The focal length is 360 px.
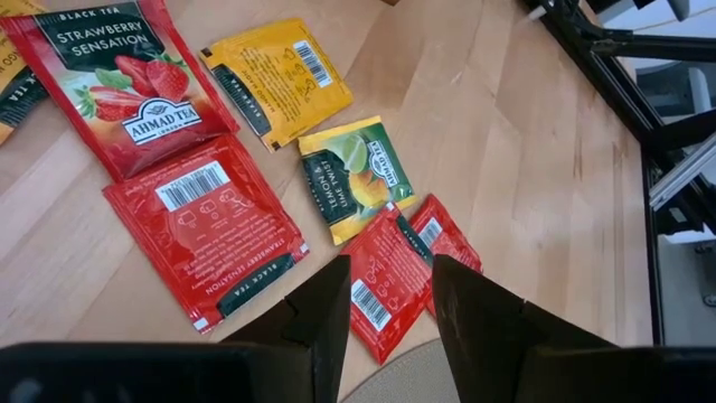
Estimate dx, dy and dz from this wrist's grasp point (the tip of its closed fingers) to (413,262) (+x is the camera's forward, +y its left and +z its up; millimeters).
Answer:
(125, -23, -17)

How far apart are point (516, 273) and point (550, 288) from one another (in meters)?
0.052

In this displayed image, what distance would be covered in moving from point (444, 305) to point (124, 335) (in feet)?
0.428

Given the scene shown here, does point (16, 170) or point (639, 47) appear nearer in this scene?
point (16, 170)

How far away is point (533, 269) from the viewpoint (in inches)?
12.51

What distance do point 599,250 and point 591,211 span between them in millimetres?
45

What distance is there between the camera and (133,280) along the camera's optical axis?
15.1 cm

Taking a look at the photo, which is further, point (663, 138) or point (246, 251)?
point (663, 138)

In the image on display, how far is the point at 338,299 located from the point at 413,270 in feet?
0.540

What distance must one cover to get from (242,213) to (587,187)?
1.328 ft

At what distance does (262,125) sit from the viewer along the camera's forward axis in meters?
0.199

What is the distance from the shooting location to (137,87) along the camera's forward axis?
164mm

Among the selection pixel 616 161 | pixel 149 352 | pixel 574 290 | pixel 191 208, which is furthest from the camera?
pixel 616 161

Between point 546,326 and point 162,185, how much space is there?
0.522 ft

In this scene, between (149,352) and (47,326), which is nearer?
(149,352)

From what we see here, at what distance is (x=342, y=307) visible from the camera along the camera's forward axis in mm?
79

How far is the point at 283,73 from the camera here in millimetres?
213

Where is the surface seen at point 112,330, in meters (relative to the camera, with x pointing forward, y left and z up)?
(0.143, 0.099, -0.050)

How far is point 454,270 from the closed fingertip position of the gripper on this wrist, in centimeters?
2.4

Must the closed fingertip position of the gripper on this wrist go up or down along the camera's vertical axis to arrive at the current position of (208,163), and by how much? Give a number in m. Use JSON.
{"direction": "up", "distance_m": 0.039}

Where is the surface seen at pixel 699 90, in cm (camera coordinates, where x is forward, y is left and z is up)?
(109.7, -103.4, 35.4)

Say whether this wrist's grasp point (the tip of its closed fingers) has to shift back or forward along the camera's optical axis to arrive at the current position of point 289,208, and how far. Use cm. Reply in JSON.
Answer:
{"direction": "forward", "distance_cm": 9.0}

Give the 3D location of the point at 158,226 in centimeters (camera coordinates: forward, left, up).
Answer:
(15.7, 8.9, -0.9)

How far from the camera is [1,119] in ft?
0.446

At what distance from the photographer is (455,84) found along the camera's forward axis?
0.318 m

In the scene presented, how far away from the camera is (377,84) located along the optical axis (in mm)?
263

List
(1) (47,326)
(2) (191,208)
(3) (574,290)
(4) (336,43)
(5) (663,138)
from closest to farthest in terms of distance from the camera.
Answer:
(1) (47,326), (2) (191,208), (4) (336,43), (3) (574,290), (5) (663,138)
